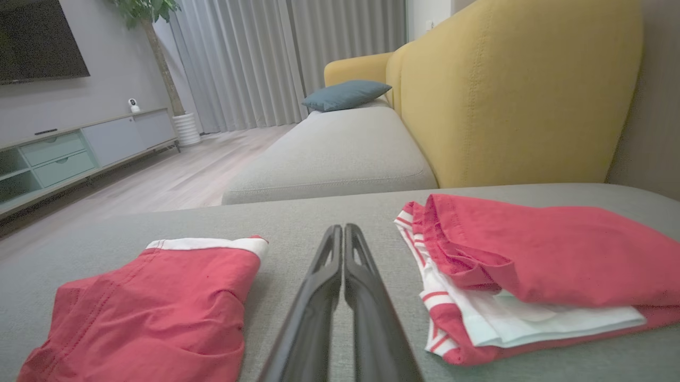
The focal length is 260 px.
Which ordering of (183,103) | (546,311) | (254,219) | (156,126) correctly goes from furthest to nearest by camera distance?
(183,103) > (156,126) > (254,219) > (546,311)

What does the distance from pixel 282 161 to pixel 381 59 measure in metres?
2.37

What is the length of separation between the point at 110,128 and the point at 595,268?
3003mm

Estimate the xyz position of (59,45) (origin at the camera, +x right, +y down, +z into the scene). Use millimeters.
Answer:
(-2260, -1344, 1952)

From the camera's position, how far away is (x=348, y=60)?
272.4cm

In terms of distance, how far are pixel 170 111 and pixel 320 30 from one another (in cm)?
209.1

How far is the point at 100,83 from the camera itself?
233.8 centimetres

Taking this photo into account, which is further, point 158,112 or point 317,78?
point 317,78

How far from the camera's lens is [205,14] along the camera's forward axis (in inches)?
129.58

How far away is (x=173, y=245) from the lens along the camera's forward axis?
269mm

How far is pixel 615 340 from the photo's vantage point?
0.561 feet

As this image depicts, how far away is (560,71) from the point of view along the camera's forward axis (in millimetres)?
421

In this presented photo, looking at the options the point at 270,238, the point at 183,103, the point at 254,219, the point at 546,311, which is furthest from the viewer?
the point at 183,103

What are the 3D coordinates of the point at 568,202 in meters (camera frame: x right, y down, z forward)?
(0.314, -0.013, 0.351)

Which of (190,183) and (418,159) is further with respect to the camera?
(190,183)

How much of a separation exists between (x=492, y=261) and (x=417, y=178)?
45.6cm

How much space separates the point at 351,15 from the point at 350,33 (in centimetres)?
20.1

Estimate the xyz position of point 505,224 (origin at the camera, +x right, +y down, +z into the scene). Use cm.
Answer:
(14.6, 1.1, 22.9)

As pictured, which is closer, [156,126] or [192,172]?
[192,172]

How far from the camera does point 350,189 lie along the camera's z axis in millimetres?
622

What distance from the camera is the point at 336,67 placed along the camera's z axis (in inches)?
106.87

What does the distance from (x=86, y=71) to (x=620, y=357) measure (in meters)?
3.39

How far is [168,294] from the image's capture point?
0.716ft
